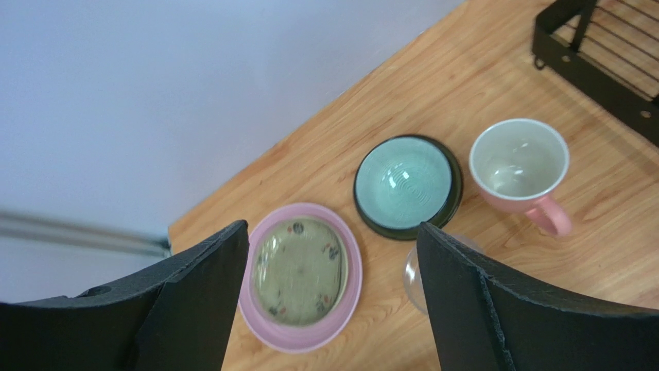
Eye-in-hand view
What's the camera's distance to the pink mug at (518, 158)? I'd estimate 35.2cm.
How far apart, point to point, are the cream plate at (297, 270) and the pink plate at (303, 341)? It's about 9.5cm.
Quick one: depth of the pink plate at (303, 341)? About 42.8cm from the camera.
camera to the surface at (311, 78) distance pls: Looks like 49.5cm.
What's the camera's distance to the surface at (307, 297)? Looks like 45.9cm.
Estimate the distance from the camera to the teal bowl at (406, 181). Roughly 43.4cm from the viewpoint.
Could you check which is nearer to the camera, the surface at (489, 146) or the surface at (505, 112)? It looks like the surface at (489, 146) is nearer.
